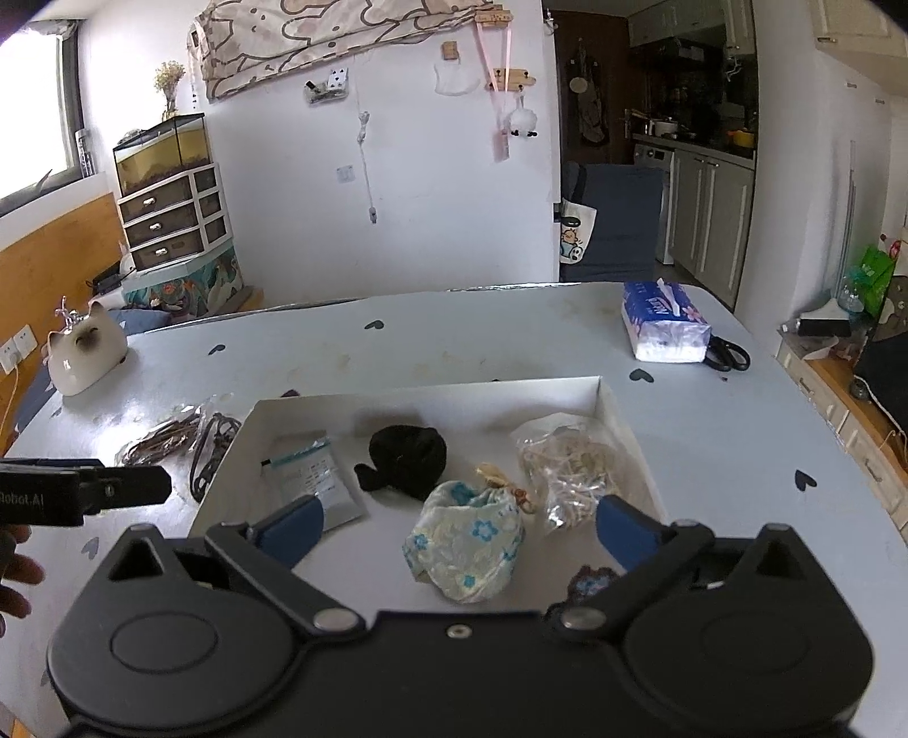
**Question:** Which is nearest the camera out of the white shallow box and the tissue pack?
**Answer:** The white shallow box, I think.

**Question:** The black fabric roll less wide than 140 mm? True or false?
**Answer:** True

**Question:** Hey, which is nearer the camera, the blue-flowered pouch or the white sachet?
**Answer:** The blue-flowered pouch, I think.

